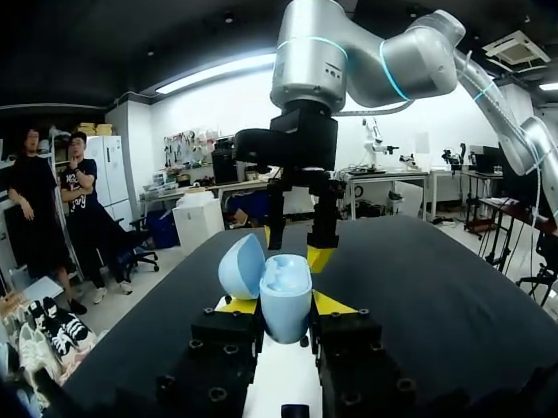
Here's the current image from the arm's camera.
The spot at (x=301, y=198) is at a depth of 314 centimeters.
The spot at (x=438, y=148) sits 250 centimeters from the camera.
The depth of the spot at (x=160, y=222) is 269 centimeters.
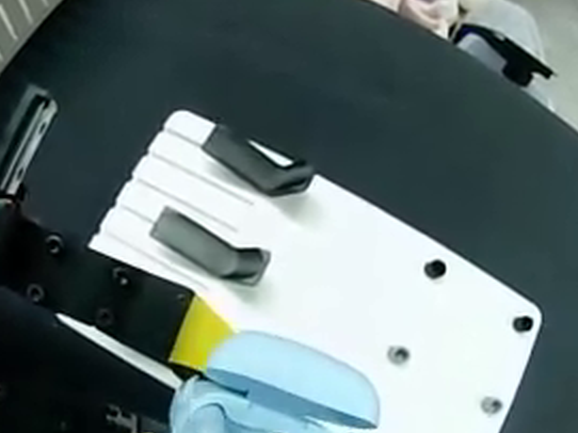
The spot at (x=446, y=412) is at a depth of 26 centimeters.
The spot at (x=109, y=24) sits 32 centimeters from the camera.
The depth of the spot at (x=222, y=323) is 12 centimeters.
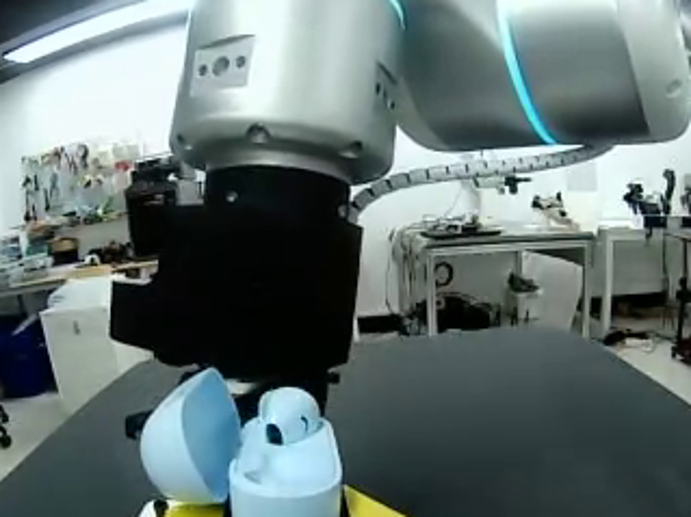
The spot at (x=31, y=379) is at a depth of 238 centimeters.
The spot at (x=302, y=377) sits 18 centimeters from the camera.
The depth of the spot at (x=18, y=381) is 235 centimeters.
